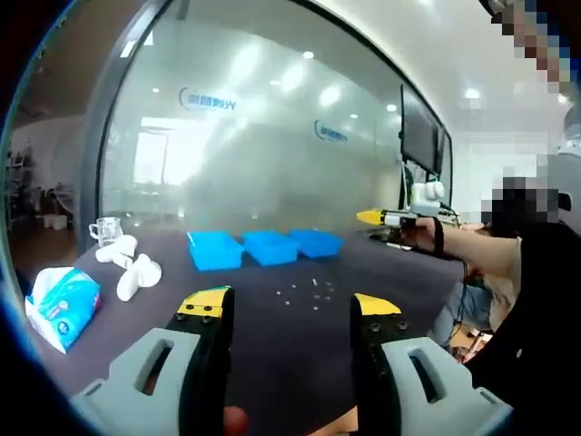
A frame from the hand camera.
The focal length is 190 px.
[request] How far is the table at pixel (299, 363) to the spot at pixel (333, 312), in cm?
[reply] Just about 13.3cm.
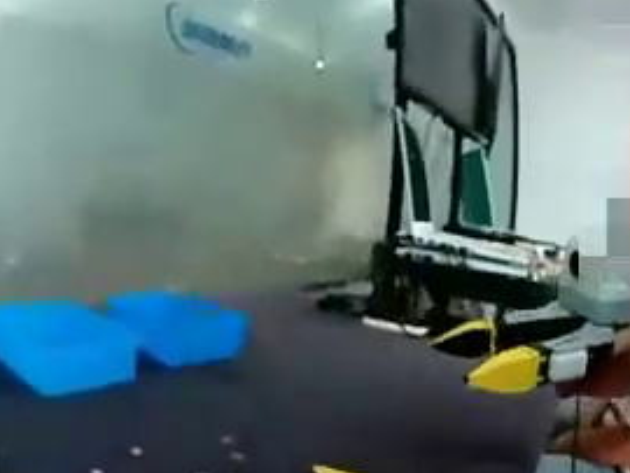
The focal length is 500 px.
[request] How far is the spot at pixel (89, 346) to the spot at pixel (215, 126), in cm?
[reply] Just about 64.6cm.
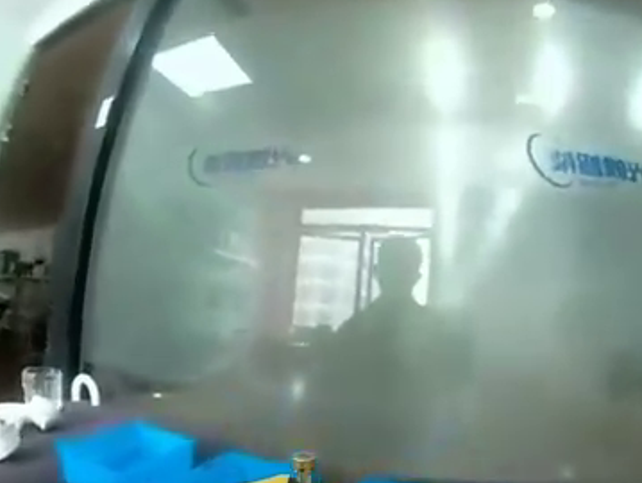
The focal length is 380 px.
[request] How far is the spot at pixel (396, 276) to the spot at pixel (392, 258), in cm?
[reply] Just about 2.9cm.
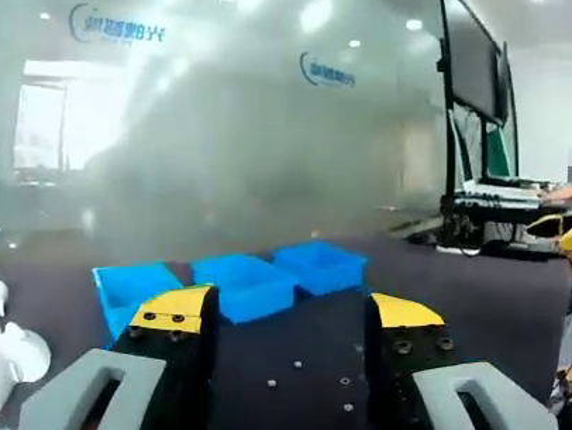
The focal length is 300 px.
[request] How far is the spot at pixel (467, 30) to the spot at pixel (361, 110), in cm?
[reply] Just about 47.9cm.
